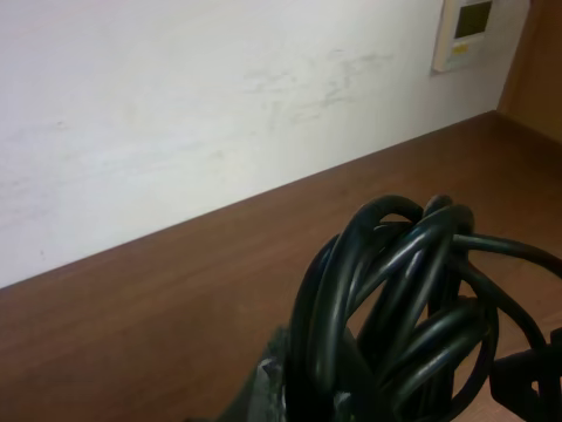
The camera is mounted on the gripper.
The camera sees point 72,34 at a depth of 0.421 m.
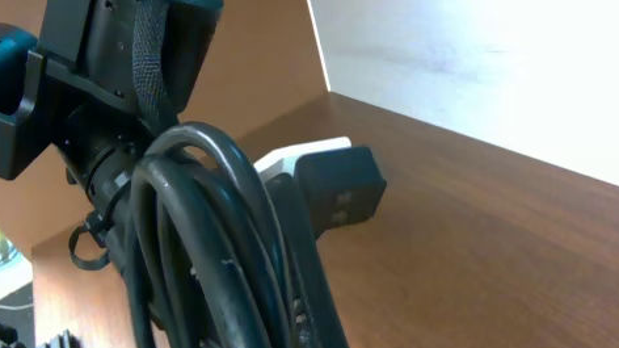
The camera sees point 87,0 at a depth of 0.179 m.
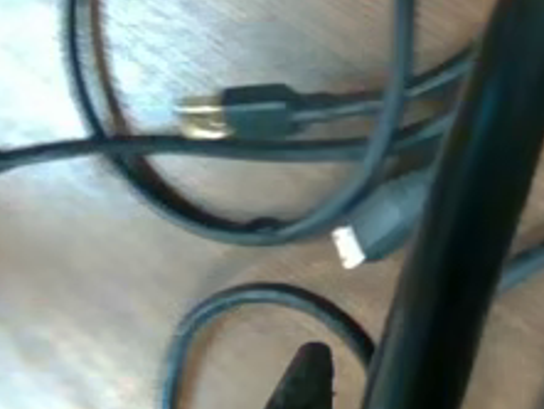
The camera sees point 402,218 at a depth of 0.198 m.
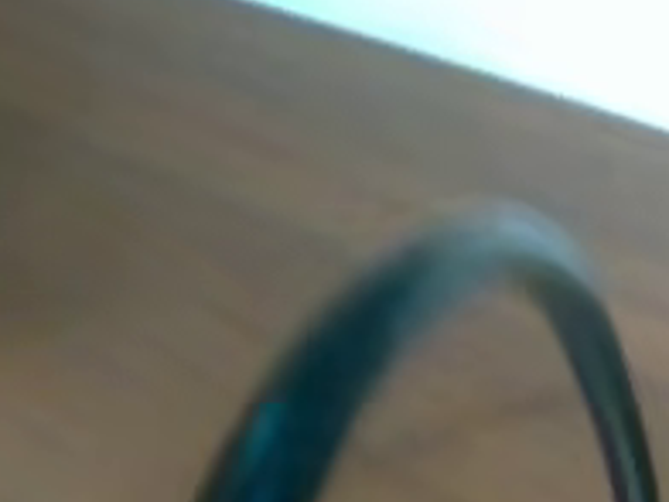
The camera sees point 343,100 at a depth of 0.731 m.
